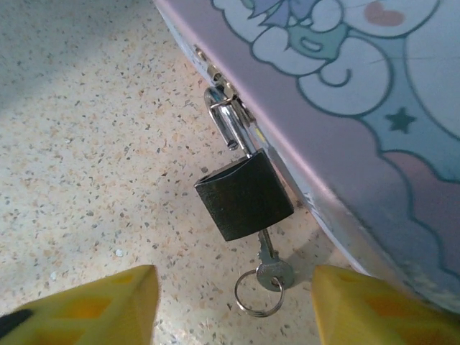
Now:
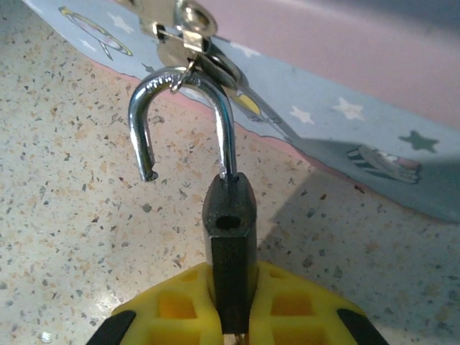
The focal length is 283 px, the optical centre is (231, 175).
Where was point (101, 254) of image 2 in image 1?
[166, 199]
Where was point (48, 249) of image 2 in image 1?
[126, 192]
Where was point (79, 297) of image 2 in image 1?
[146, 227]
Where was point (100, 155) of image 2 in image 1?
[173, 128]
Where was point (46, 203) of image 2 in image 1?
[128, 158]
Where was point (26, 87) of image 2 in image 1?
[121, 73]
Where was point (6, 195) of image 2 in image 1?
[99, 149]
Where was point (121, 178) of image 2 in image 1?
[187, 146]
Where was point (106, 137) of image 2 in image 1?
[179, 116]
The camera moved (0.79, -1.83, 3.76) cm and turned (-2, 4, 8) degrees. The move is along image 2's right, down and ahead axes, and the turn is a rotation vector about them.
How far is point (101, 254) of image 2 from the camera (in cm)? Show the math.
Match in image 1: (166, 199)
Lens distortion: small
Corrected for the turn = (166, 199) rotated by (2, -4, -8) degrees = (148, 200)
Parallax in y = 200 - 254 = -54 px
Pixels from centre = 200 - 175 = 25 px
Depth = (focal length · move down - pixels from centre · move ahead) / parallax = (283 · (-1.83) - 25 · 3.76) / (-54) = (-517.89 - 94) / (-54) = -611.89 / (-54) = 11.3 cm
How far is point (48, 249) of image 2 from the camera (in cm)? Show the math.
Match in image 1: (126, 192)
Lens distortion: small
Corrected for the turn = (126, 192) rotated by (2, -4, -8) degrees = (106, 199)
Parallax in x = 106 - 48 = 58 px
Pixels from centre = 106 - 231 = -125 px
Depth = (focal length · move right - pixels from centre · move ahead) / parallax = (283 · 0.79 - (-125) · 3.76) / 58 = (223.57 - (-470)) / 58 = 693.57 / 58 = 12.0 cm
